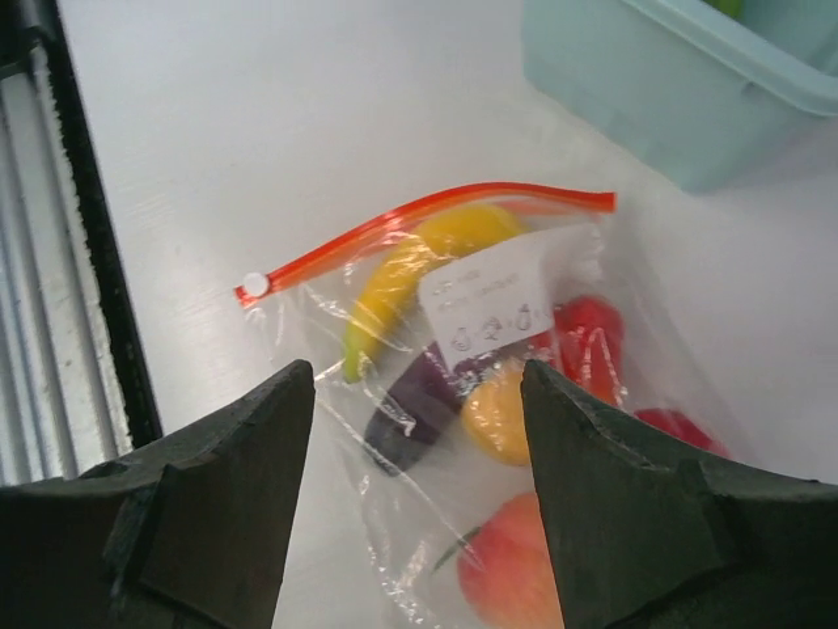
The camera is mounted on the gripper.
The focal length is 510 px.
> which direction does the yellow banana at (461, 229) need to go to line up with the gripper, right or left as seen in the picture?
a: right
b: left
b: left
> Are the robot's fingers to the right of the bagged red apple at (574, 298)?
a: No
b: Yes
a: No
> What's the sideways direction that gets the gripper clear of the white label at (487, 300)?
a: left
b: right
a: left
